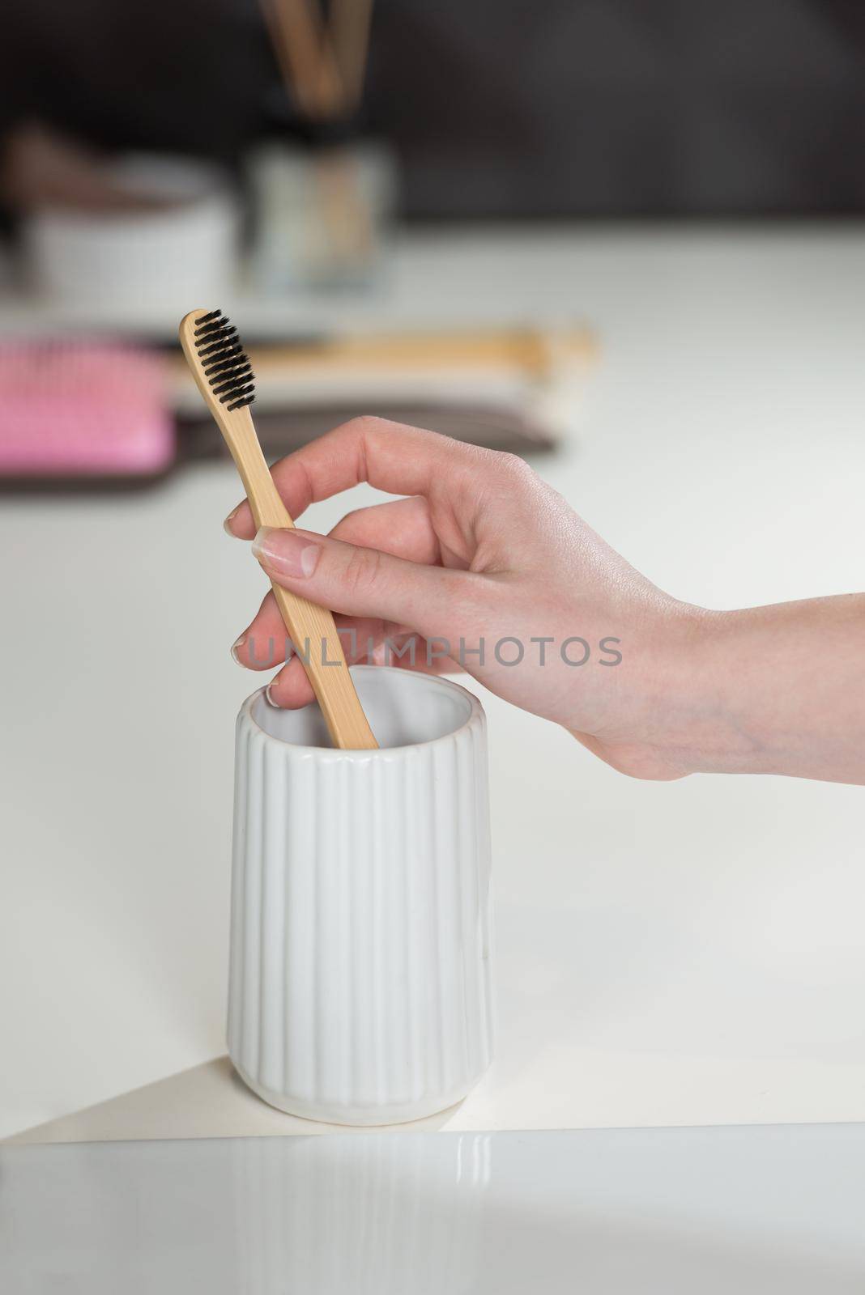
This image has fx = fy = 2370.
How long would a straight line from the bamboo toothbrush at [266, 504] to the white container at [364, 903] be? 11.7 centimetres
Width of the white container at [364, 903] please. 6.7 centimetres
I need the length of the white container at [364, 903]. 11.8 centimetres
